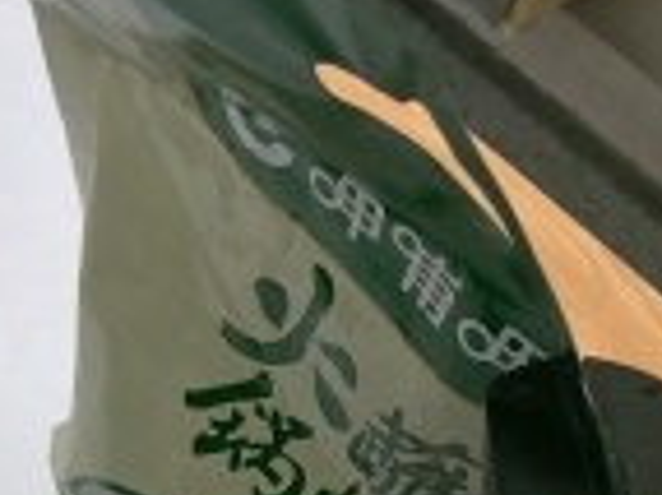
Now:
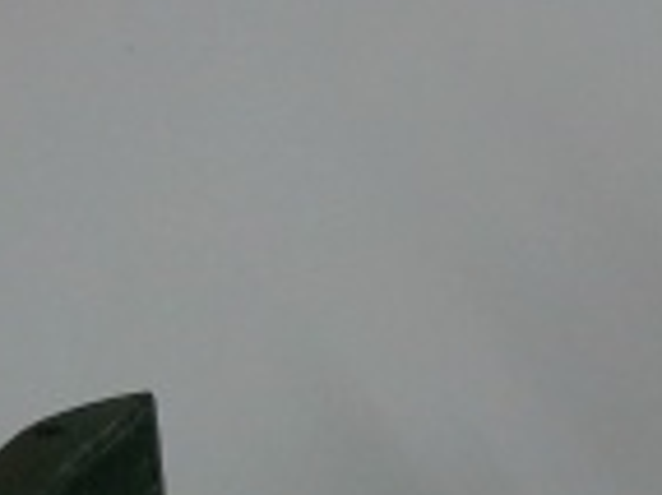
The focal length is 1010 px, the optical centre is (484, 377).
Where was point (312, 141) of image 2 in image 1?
out of view
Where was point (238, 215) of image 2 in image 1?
out of view
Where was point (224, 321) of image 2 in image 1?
out of view
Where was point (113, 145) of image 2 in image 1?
out of view
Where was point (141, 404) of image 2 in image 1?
on the gripper
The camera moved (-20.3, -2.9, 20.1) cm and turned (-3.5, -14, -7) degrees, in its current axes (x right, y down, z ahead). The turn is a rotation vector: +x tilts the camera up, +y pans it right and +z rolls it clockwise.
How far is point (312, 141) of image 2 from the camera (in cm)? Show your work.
Same point in image 1: out of view, so can't triangulate
Estimated depth ≈ 18.3 cm
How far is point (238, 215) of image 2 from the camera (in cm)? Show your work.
Same point in image 1: out of view, so can't triangulate
Estimated depth ≈ 17.3 cm
